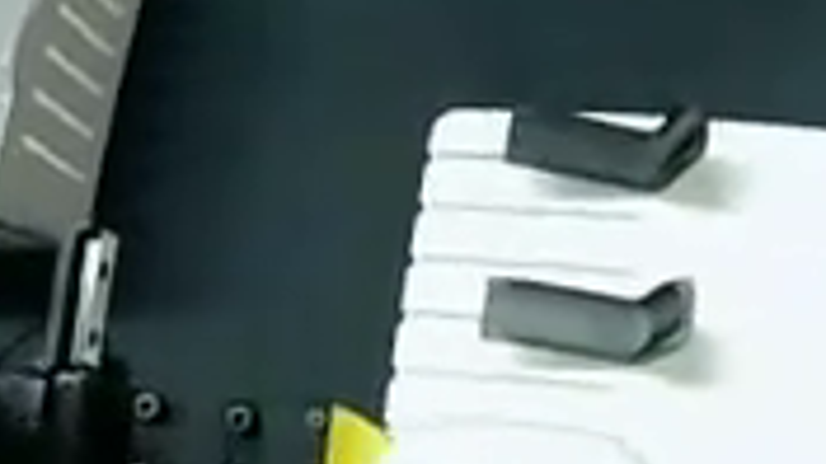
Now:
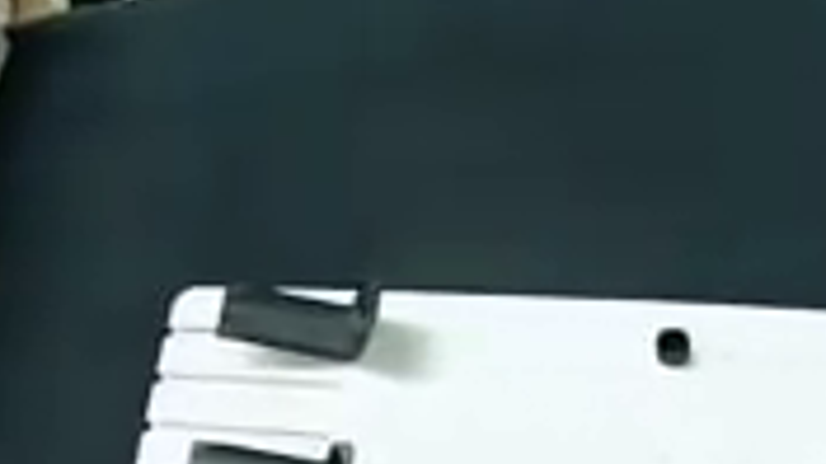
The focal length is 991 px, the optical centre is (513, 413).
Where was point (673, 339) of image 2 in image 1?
out of view
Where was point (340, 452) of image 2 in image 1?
[674, 290]
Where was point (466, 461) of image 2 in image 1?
[790, 303]
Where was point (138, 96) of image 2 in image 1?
out of view
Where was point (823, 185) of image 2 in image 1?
out of view
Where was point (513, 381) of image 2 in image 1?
out of view
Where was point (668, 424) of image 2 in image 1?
out of view
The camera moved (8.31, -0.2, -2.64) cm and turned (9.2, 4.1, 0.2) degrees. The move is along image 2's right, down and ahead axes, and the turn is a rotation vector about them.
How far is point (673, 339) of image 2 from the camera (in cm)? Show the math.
In image 1: out of view, so can't triangulate
Estimated depth ≈ 33.3 cm
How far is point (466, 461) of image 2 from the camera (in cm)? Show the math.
In image 1: (790, 303)
Lens distortion: too large to triangulate
Estimated depth ≈ 34.3 cm
